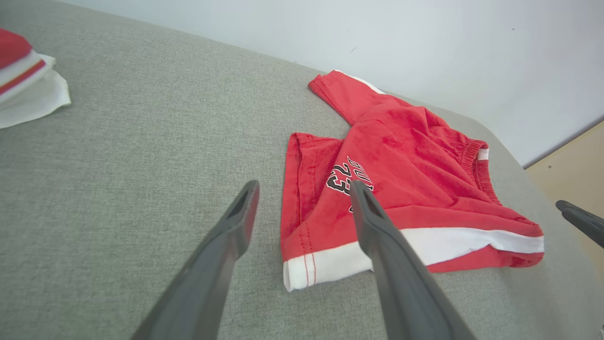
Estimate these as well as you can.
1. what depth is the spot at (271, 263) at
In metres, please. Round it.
0.15 metres
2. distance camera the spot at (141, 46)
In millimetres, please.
238 millimetres
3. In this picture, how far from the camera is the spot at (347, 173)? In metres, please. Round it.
0.20 metres
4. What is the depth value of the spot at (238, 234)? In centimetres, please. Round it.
8 centimetres
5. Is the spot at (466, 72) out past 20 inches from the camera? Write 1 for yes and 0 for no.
1
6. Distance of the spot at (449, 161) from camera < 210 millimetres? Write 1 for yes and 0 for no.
0
